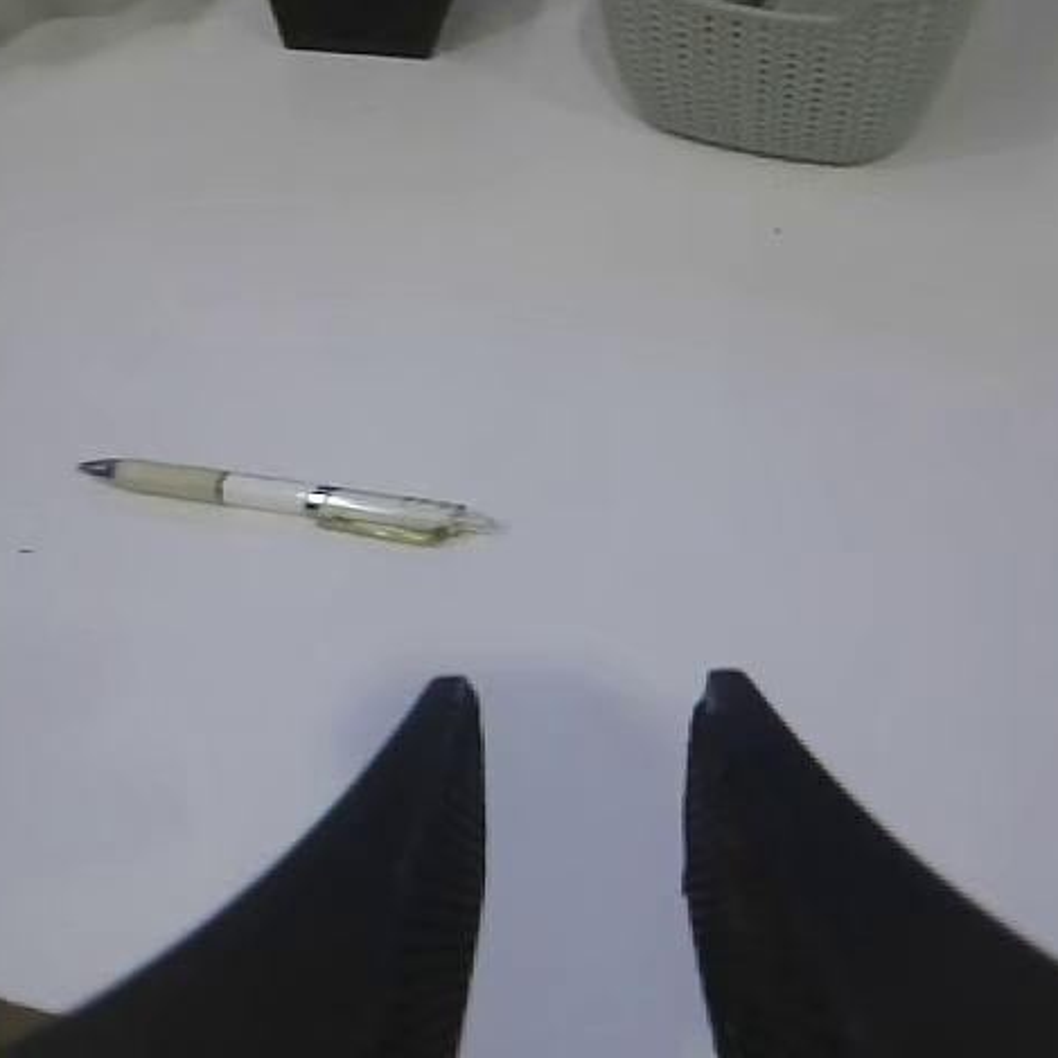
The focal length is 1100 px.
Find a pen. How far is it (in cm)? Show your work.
Location: (285, 497)
Edges: (85, 475), (491, 531)
Apparent size = √((491 − 85)² + (531 − 475)²) = 410 px
Real size ≈ 15.0 cm
Distance = focal length × real size ÷ apparent size = 1100 × 15.0 ÷ 410 = 40.2 cm
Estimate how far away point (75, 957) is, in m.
0.311
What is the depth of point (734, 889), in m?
0.093
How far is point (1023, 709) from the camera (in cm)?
32.9
